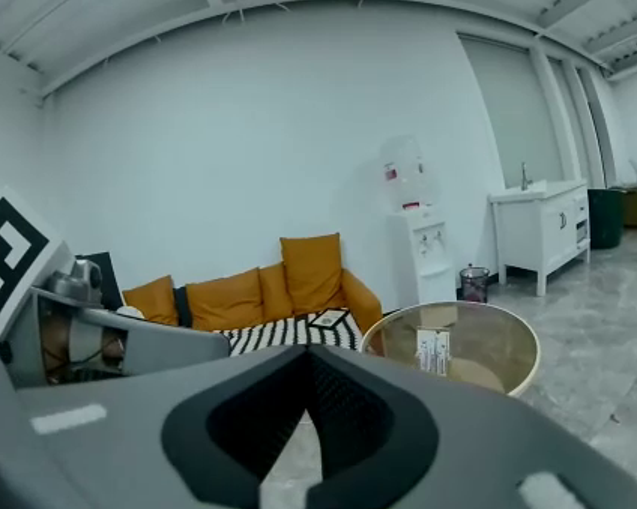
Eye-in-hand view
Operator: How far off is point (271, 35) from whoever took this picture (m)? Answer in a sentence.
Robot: The distance between the lens and point (271, 35) is 1.26 m.
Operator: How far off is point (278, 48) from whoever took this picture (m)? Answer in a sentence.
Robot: The distance between the lens and point (278, 48) is 1.29 m.
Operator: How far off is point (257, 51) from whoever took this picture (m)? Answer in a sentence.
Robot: The distance between the lens and point (257, 51) is 1.28 m.
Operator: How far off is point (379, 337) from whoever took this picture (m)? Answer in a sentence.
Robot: The distance between the lens and point (379, 337) is 0.91 m.
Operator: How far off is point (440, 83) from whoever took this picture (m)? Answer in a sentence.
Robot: The distance between the lens and point (440, 83) is 1.42 m.
